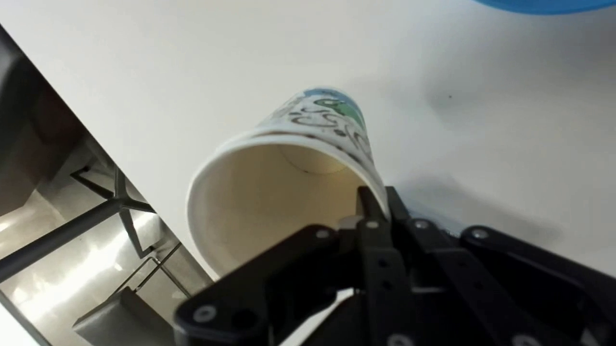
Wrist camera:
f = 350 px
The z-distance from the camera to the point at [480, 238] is 11.8 cm.
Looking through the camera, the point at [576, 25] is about 22.5 cm away.
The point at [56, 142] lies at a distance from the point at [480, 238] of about 186.8 cm.
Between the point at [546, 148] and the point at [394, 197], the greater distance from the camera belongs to the point at [546, 148].
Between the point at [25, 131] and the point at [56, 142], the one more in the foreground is the point at [25, 131].
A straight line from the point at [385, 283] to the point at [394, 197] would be 7.0 cm long.
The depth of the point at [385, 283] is 8.9 cm.
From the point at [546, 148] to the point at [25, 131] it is 158.2 cm.
